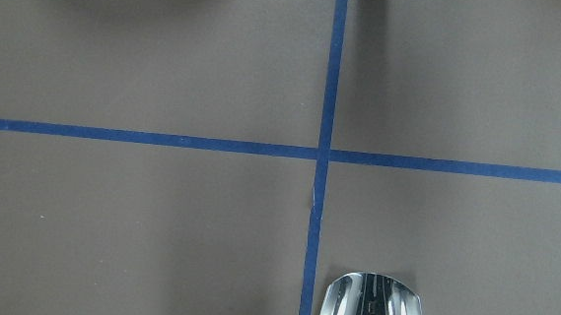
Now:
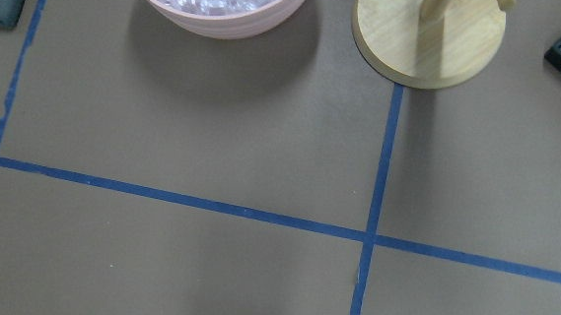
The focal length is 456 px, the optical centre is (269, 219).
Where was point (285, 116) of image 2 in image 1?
[217, 26]
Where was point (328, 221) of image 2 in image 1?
[276, 141]
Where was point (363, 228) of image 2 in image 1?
[315, 144]
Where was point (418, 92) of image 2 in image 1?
out of view
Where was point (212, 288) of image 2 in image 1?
[154, 229]
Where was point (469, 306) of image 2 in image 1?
[440, 218]
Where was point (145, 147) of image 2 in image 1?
[64, 80]
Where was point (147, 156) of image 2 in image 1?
[67, 89]
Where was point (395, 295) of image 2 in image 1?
[357, 215]
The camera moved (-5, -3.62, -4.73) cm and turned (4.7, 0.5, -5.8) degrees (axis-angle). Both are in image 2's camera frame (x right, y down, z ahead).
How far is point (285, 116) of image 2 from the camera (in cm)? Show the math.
In image 1: (217, 26)
Lens distortion: small
Without the rotation = (217, 26) rotated by (-4.7, -0.5, 5.8) degrees = (232, 64)
Disparity in x = 232 - 285 = -53 px
Pixels from centre = 232 - 269 = -37 px
Depth = (focal length × move right - pixels from centre × move ahead) / disparity = (456 × (-5) - (-37) × (-4.73)) / (-53) = (-2280 - 175.01) / (-53) = -2455.01 / (-53) = 46.3 cm
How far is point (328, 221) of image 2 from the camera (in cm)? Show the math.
In image 1: (276, 141)
Lens distortion: small
Without the rotation = (276, 141) rotated by (-4.7, -0.5, 5.8) degrees = (278, 180)
Disparity in x = 278 - 328 = -50 px
Pixels from centre = 278 - 269 = 9 px
Depth = (focal length × move right - pixels from centre × move ahead) / disparity = (456 × (-5) - 9 × (-4.73)) / (-50) = (-2280 - (-42.57)) / (-50) = -2237.43 / (-50) = 44.7 cm
